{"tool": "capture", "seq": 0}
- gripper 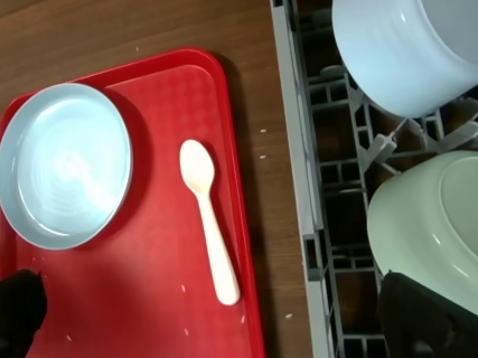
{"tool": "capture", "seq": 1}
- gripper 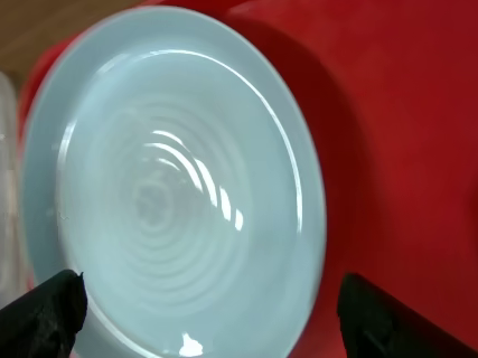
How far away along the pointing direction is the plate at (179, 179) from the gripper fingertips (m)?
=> It's 0.085 meters.
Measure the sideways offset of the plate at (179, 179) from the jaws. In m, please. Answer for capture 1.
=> 0.015 meters to the left, approximately.
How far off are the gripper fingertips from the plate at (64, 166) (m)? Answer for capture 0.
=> I'd put it at 0.365 meters.
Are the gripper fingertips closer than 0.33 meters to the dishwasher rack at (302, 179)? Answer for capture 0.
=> Yes.
